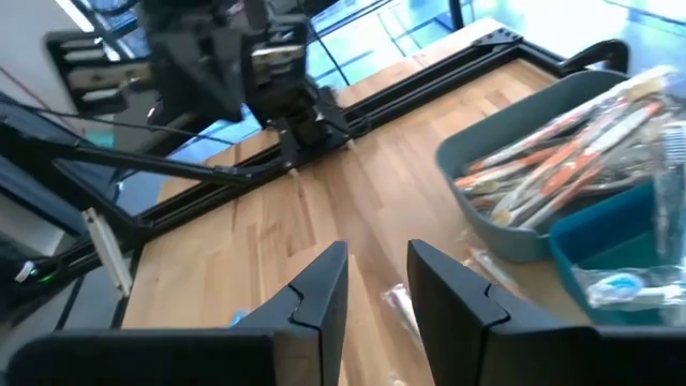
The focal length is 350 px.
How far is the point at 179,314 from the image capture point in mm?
466

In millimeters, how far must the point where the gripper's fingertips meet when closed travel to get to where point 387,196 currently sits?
358

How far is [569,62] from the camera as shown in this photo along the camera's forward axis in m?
0.46

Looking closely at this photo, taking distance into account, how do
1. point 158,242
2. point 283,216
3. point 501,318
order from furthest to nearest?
point 158,242 → point 283,216 → point 501,318

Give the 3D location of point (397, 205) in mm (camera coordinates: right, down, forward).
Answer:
(61, 17, 447)

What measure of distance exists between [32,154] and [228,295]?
335 mm

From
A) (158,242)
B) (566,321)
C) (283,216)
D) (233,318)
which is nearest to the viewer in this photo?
(566,321)

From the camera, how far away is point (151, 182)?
743mm

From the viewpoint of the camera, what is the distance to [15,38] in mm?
2466

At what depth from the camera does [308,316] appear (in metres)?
0.06

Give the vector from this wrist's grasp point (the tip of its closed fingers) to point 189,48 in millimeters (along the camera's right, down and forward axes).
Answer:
(-121, -117, 127)

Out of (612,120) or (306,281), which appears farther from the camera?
(612,120)

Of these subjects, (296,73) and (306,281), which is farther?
(296,73)

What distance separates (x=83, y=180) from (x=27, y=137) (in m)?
0.09

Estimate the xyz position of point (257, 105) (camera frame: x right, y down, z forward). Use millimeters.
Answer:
(-137, -129, 515)

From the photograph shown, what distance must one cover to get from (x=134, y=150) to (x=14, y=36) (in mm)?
2770

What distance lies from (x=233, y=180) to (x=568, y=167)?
0.48 meters

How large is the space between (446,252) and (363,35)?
120.09 inches

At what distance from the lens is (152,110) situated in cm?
79.6

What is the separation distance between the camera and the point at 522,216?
34.0cm

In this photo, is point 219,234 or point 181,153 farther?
point 181,153

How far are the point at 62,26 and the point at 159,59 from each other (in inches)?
128.99

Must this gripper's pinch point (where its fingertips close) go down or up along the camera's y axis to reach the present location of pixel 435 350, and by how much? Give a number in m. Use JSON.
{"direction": "down", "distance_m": 0.019}

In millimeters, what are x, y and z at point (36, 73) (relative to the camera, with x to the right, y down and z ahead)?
(-2389, -907, 2614)

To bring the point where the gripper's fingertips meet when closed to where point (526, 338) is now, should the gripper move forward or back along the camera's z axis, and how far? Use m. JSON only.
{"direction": "back", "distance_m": 0.062}

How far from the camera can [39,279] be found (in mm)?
634

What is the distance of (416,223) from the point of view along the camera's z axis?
1.364ft
